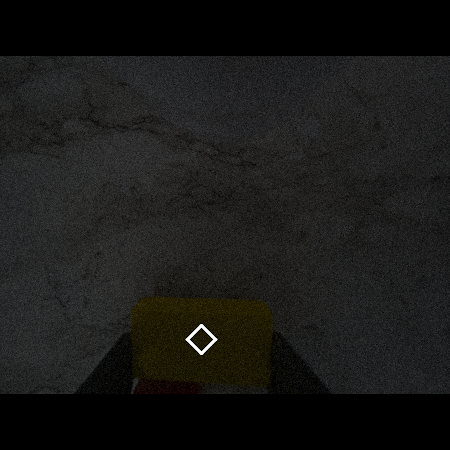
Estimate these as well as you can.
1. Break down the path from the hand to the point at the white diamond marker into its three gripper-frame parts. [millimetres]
2 millimeters right, 11 millimeters up, 5 millimeters back
